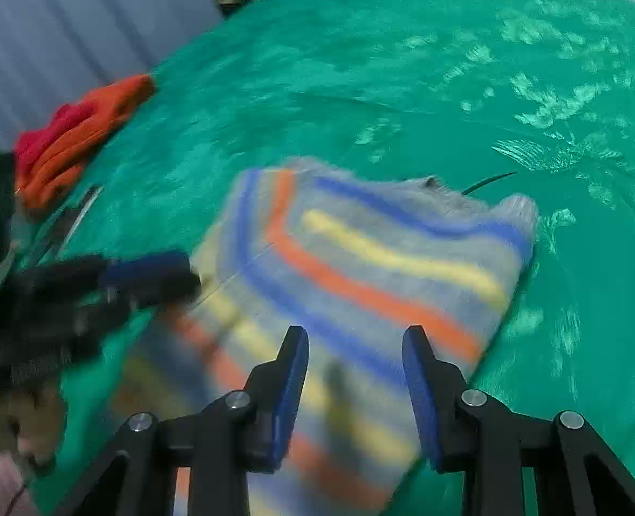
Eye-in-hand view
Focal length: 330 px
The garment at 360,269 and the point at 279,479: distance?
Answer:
109 millimetres
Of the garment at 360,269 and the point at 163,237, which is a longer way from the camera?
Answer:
The point at 163,237
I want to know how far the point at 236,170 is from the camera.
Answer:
295 millimetres
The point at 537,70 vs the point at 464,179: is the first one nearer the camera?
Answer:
No
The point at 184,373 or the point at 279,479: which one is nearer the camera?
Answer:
The point at 279,479
